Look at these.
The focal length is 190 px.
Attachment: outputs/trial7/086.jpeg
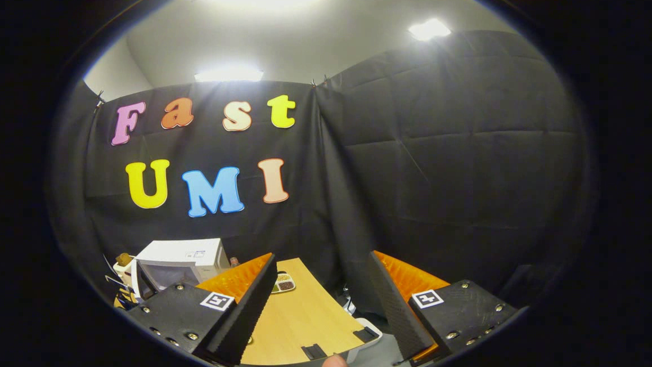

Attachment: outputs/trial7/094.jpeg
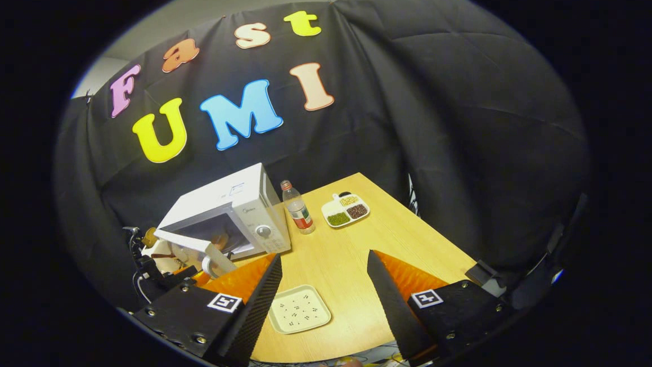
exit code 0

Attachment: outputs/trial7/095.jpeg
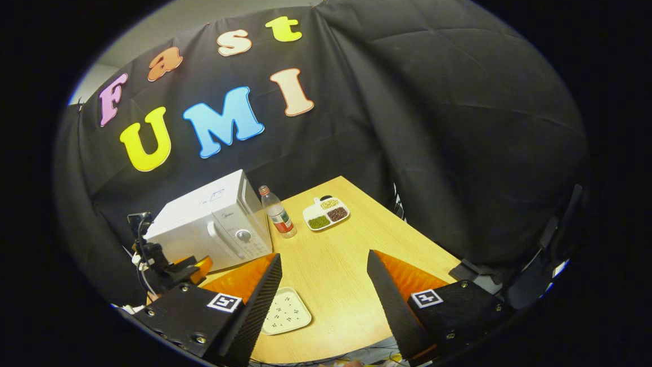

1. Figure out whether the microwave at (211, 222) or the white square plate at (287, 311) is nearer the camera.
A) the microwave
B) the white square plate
B)
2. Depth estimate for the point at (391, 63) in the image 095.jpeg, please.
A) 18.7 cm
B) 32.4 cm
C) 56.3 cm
C)
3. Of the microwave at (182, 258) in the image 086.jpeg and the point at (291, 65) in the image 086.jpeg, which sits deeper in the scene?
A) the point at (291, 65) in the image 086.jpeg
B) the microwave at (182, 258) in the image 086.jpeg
A)
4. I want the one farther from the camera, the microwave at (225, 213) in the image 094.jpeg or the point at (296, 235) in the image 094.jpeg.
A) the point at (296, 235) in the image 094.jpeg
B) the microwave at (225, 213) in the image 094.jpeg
A)
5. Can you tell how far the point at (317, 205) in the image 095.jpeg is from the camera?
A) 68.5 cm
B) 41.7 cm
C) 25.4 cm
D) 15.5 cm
A)
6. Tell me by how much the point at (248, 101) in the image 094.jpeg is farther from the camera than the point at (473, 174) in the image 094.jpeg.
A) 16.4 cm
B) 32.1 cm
A)
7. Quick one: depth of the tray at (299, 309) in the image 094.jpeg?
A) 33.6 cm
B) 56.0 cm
A)
